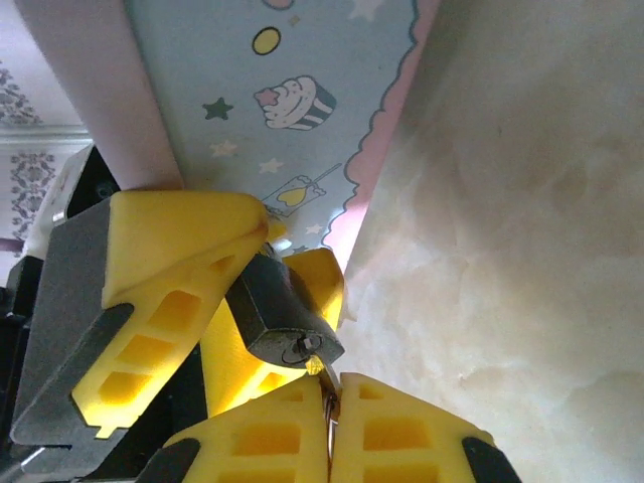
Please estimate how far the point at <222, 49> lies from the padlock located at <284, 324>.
0.060 m
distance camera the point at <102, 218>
0.100 m
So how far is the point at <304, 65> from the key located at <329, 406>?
0.071 m
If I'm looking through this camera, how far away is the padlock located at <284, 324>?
0.092 m
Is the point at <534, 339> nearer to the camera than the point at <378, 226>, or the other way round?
The point at <534, 339>
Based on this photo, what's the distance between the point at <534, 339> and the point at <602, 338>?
0.017 m
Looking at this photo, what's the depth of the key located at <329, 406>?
0.076 m
